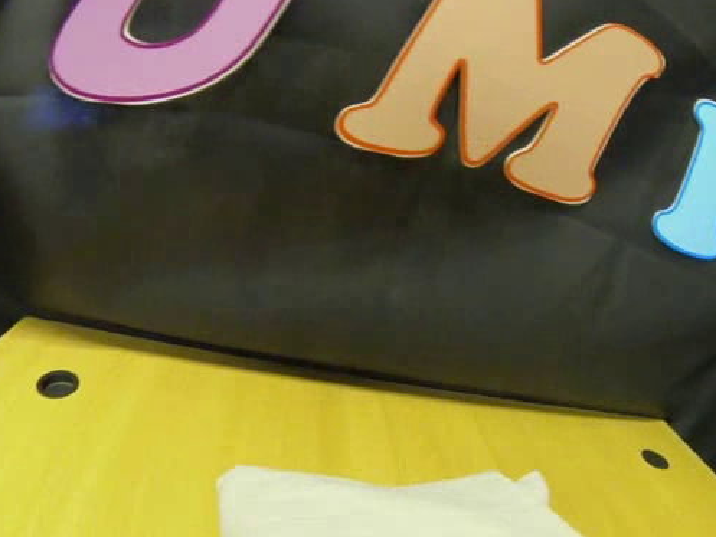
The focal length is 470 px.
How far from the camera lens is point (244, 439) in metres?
0.398

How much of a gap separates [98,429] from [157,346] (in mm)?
176

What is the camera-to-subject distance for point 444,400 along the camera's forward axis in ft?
1.816

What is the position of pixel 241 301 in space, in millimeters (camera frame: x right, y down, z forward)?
(-126, 35, 487)

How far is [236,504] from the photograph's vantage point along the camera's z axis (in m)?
0.287

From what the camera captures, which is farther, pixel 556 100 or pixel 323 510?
pixel 556 100

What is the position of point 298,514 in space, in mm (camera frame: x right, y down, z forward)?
(-52, 188, 278)

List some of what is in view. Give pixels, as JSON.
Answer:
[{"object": "yellow wood-grain tabletop", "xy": [28, 524]}]

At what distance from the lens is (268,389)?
0.494m

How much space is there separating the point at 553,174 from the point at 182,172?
1.287ft

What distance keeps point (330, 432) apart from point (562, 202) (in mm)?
388

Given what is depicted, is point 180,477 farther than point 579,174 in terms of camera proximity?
No

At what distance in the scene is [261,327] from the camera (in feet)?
1.639

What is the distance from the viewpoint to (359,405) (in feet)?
1.648

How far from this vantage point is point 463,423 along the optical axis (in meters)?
0.507

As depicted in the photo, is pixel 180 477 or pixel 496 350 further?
pixel 496 350

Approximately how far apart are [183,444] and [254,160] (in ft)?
0.985

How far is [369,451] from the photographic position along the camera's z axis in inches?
16.59
